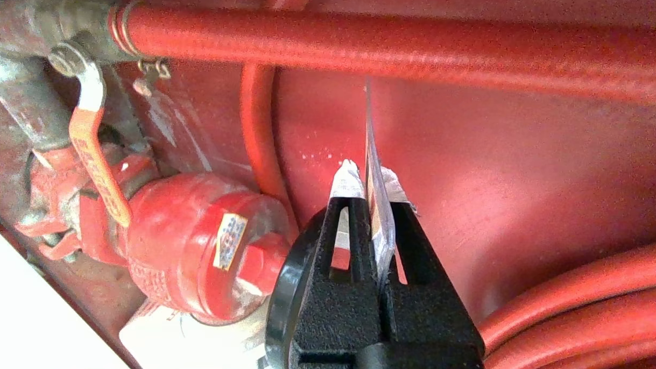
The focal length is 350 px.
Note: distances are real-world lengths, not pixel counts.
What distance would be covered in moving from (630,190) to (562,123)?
1.97 inches

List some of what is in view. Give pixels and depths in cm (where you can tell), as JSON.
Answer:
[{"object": "inspection card", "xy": [376, 209]}, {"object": "red valve", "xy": [194, 247], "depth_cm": 21.4}, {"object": "fire hydrant cabinet", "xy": [501, 171], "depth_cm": 20.1}]

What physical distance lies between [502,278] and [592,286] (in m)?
0.070

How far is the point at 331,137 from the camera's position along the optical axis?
0.250 metres

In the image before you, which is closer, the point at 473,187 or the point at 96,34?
the point at 96,34

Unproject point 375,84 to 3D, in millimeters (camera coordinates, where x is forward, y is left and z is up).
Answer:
(210, -29, 61)

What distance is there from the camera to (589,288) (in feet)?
0.595

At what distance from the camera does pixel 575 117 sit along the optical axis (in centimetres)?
16.6

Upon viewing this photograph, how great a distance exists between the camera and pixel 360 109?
0.738ft

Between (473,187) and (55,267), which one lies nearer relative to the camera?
(473,187)

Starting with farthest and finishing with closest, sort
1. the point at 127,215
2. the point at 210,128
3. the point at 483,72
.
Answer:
the point at 210,128 > the point at 127,215 > the point at 483,72

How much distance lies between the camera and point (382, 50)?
0.404 ft

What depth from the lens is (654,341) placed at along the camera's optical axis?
164mm

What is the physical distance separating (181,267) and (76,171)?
134mm

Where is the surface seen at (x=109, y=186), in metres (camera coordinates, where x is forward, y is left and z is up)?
(0.192, 0.120, -0.001)

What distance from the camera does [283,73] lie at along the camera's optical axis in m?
0.238

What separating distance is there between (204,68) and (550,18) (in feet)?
0.759

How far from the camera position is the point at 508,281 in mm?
245
